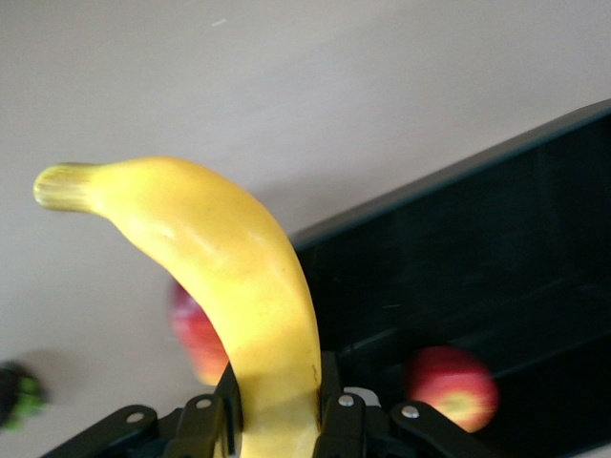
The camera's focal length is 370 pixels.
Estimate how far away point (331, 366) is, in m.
0.144
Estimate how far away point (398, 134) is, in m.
0.322
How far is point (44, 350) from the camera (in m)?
0.368
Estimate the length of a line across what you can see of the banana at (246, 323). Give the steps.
Real size ≈ 11.2 cm
Edge pixels: (118, 162), (318, 413)
Size in the image = √((318 - 118)² + (413 - 162)²) = 321 px
